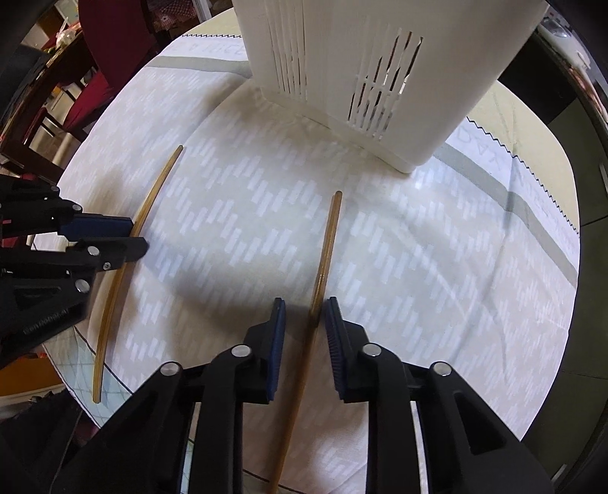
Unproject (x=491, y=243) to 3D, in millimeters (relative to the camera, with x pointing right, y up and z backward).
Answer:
(139, 6, -131)

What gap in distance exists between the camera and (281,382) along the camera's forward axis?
0.122m

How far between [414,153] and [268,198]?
92 mm

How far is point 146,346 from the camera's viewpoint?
0.127 meters

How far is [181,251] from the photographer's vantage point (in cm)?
13.7

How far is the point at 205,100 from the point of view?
0.522 feet

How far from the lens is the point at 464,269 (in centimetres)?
12.9

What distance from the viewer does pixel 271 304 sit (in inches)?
5.14

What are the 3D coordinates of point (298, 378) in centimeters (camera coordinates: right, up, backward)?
(-0.2, -7.4, -12.3)

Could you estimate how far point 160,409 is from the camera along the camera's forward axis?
0.145 feet

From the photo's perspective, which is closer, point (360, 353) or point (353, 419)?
point (360, 353)

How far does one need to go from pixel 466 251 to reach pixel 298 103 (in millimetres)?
153

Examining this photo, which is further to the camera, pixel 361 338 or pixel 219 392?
pixel 361 338

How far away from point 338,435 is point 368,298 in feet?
0.307

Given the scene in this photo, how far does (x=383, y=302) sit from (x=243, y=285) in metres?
0.082

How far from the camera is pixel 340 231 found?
13.6cm
